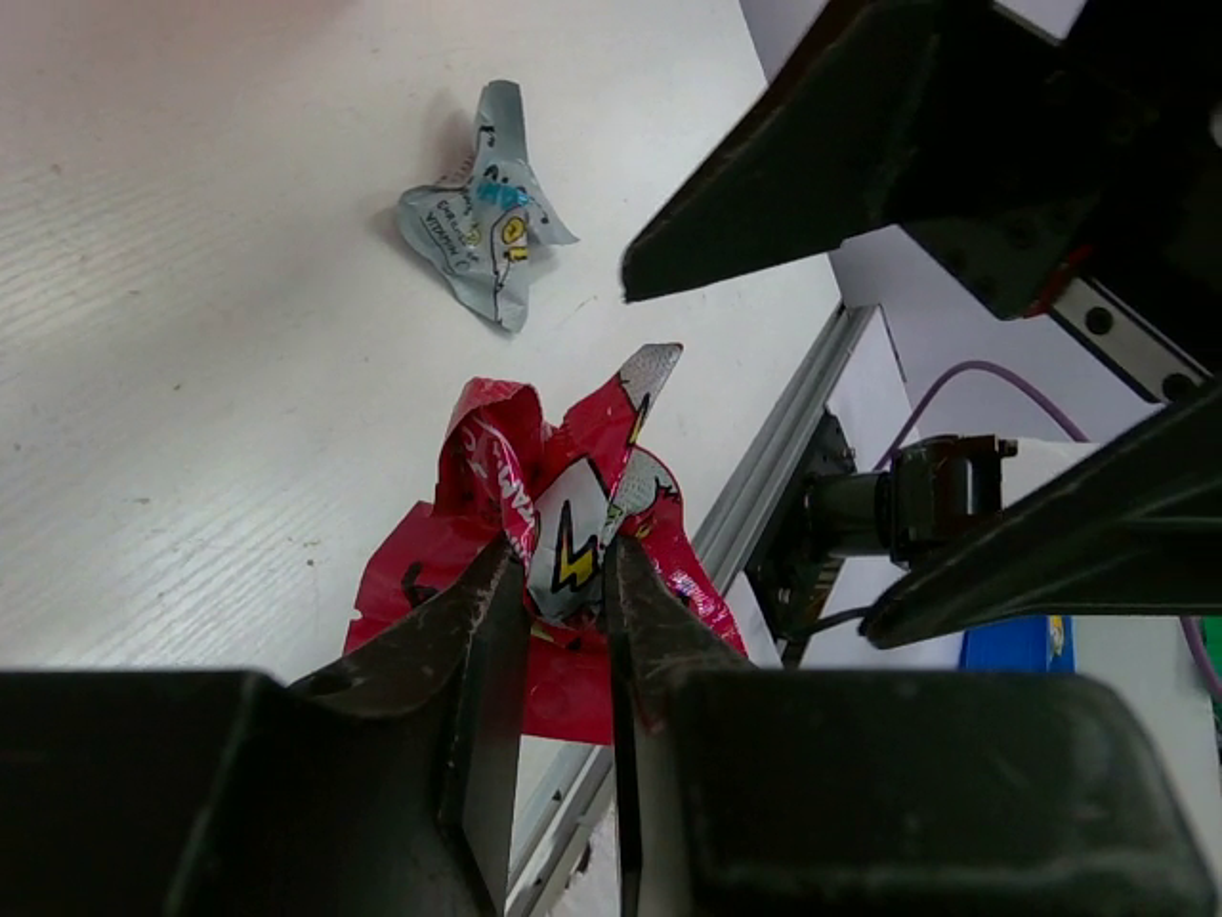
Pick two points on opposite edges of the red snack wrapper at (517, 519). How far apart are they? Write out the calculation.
Real size ≈ 7.1 cm
Edge pixels: (489, 381), (563, 739)
Apparent size = √((563 - 489)² + (739 - 381)²) = 366 px
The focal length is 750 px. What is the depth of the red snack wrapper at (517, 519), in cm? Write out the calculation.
Distance = focal length · real size / apparent size = 750 · 7.1 / 366 = 14.5 cm
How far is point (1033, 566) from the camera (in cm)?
10.4
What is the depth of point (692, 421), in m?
0.470
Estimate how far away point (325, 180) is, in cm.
28.6
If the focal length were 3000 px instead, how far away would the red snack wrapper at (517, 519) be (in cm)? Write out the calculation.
Distance = focal length · real size / apparent size = 3000 · 7.1 / 366 = 58.2 cm
